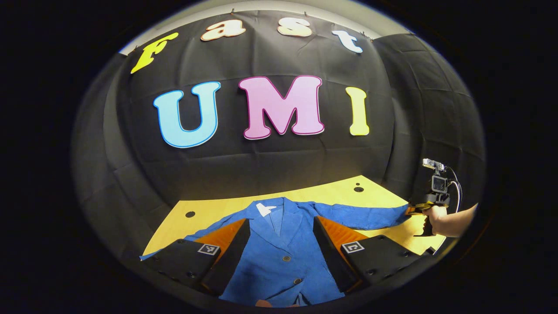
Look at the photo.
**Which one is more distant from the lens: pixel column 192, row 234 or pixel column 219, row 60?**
Pixel column 219, row 60

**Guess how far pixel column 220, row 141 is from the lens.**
56 cm

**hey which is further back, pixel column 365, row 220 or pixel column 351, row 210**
Pixel column 351, row 210

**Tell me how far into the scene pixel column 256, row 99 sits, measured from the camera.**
52 cm

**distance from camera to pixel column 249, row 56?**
45 cm

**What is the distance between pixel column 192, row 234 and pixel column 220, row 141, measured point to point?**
45 cm

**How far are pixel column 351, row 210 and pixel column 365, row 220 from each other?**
9 cm

